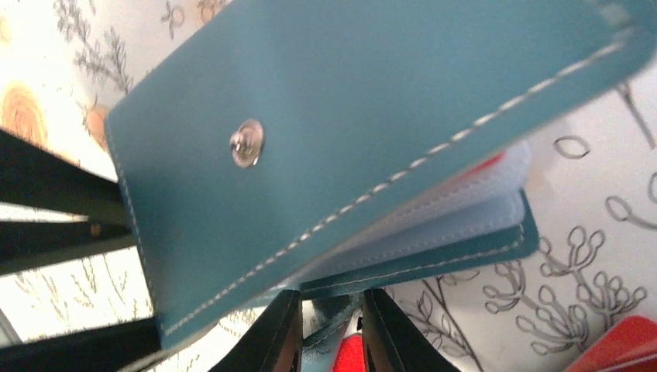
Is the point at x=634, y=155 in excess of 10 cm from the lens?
No.

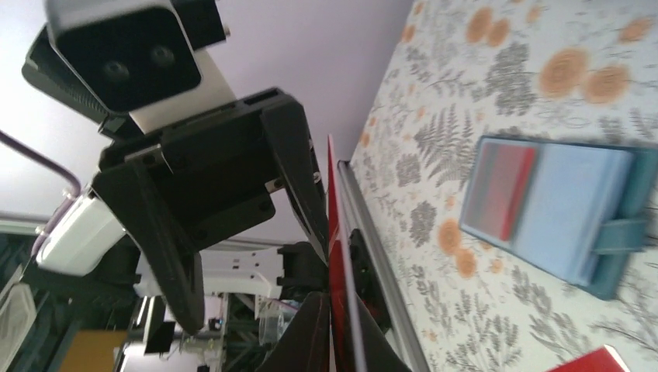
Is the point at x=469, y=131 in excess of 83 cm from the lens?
No.

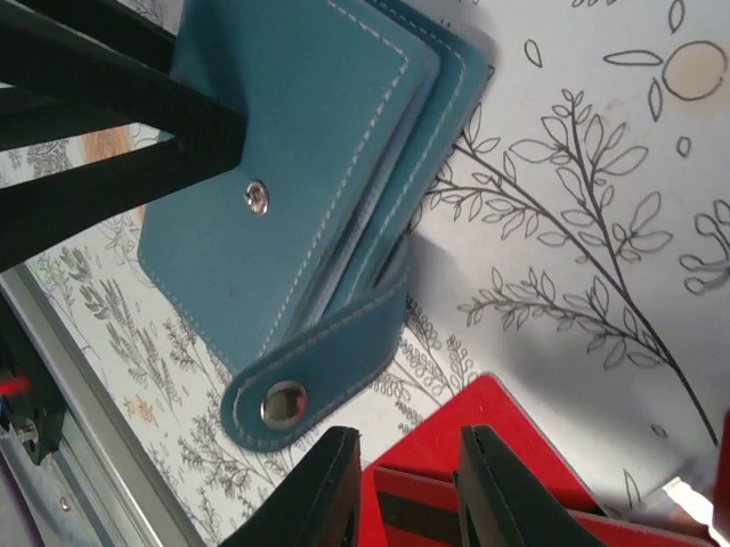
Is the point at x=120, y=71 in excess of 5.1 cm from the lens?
Yes.

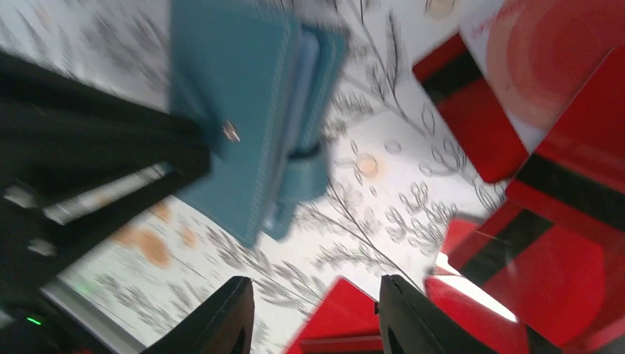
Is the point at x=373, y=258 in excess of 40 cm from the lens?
No.

